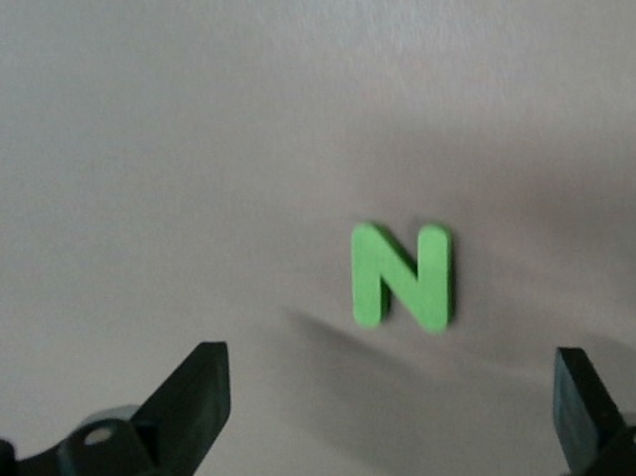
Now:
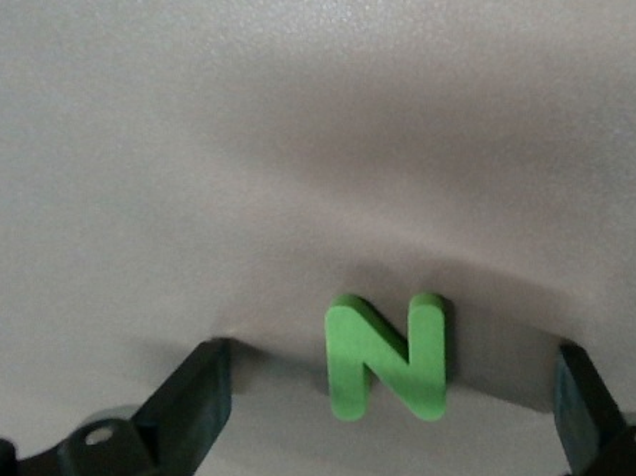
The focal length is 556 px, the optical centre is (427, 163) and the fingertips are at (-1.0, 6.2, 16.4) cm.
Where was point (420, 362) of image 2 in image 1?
[427, 278]
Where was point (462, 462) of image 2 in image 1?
[465, 379]
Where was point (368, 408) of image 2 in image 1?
[382, 315]
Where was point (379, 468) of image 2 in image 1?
[391, 376]
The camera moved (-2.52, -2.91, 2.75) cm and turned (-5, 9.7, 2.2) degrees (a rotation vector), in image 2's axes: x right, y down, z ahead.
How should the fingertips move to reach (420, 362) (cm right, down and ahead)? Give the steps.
Match in image 1: (427, 278)
Lens distortion: small
Corrected for the turn = (427, 278) rotated by (5, -9.7, -2.2) degrees = (336, 231)
Shift in y = 231 − 362 = -131 px
Pixels from centre = 231 − 163 = 68 px
Depth = (focal length × move down − pixels from centre × move ahead) / shift = (556 × (-2.91) − 68 × 2.75) / (-131) = (-1617.96 − 187) / (-131) = -1804.96 / (-131) = 13.8 cm
Right of the camera = (x − centre x) × depth / focal length = (420 − 427) × 13.8 / 556 = -0.2 cm
Down from the camera = (y − centre y) × depth / focal length = (362 − 163) × 13.8 / 556 = 4.9 cm
From the fingertips = (right, down, depth) − fingertips = (-0.2, 4.9, 13.8) − (-1.0, 6.2, 16.4) = (0.8, -1.3, -2.6) cm
Would closing now pinch that exact spot? maybe
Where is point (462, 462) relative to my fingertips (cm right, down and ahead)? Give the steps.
Match in image 1: (465, 379)
Lens distortion: small
Corrected for the turn = (465, 379) rotated by (5, -9.7, -2.2) degrees = (378, 325)
Shift in y = 325 − 462 = -137 px
Pixels from centre = 325 − 163 = 162 px
Depth = (focal length × move down − pixels from centre × move ahead) / shift = (556 × (-2.91) − 162 × 2.75) / (-137) = (-1617.96 − 445.5) / (-137) = -2063.46 / (-137) = 15.1 cm
Right of the camera = (x − centre x) × depth / focal length = (462 − 427) × 15.1 / 556 = 1.0 cm
Down from the camera = (y − centre y) × depth / focal length = (462 − 163) × 15.1 / 556 = 8.1 cm
From the fingertips = (right, down, depth) − fingertips = (1.0, 8.1, 15.1) − (-1.0, 6.2, 16.4) = (2.0, 1.9, -1.3) cm
Would closing now pinch that exact spot? no
